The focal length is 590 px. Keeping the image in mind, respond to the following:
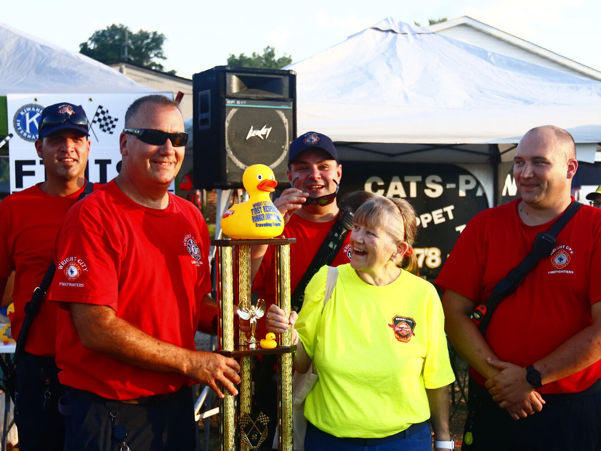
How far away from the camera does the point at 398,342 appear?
213cm

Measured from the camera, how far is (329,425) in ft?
6.88

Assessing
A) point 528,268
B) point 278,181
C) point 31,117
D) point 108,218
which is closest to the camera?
point 108,218

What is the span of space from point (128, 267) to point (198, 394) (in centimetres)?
351

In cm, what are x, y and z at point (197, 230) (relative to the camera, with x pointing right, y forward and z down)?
(-41, 235, 2)

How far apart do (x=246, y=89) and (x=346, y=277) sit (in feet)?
6.09

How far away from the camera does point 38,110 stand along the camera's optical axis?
4.56m

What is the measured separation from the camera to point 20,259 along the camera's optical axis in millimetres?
2561

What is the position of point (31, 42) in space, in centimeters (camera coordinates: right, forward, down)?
(-275, 606, -187)

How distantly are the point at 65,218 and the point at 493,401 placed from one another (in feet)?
6.15

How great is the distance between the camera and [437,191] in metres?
6.60

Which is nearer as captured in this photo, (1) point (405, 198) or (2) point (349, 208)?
(2) point (349, 208)

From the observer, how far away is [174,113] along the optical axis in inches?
86.0

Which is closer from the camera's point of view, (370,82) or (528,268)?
(528,268)

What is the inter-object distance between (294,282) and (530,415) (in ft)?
3.71

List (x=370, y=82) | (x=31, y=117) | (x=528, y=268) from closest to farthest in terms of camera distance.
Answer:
(x=528, y=268)
(x=31, y=117)
(x=370, y=82)

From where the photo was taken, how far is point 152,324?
203cm

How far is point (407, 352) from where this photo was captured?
212 centimetres

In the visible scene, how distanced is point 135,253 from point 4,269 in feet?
3.18

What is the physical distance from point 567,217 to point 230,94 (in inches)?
81.2

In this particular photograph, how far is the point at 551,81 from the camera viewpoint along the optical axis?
6237mm

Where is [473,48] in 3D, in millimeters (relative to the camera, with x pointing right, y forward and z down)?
(2024, 6948, -2070)

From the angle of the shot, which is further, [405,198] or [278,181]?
[405,198]
